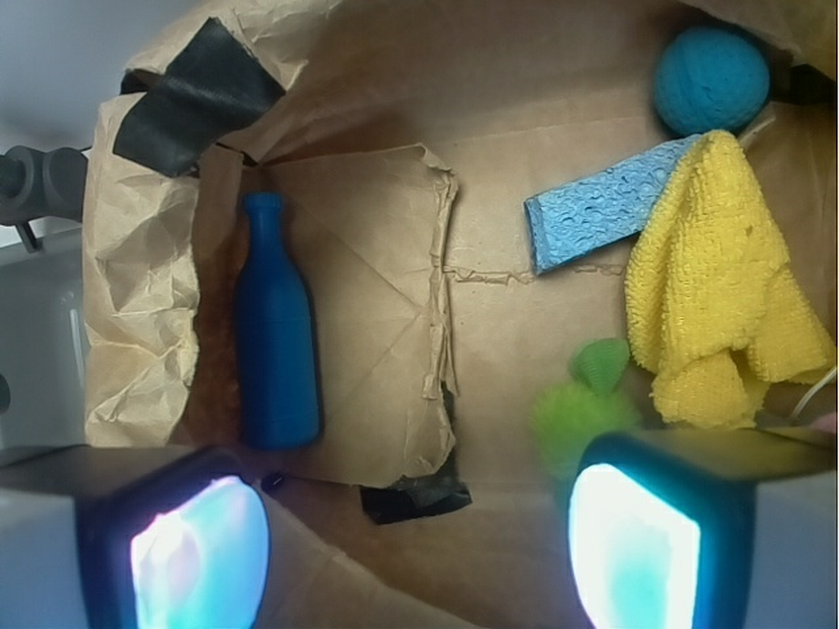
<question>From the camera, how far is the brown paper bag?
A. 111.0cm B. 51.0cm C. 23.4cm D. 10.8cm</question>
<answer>D.</answer>
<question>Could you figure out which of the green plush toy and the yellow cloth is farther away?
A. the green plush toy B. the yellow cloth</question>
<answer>A.</answer>
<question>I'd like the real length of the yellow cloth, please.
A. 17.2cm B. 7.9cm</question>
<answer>B.</answer>
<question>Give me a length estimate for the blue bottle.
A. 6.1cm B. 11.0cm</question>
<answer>B.</answer>
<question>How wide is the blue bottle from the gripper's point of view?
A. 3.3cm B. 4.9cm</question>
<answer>A.</answer>
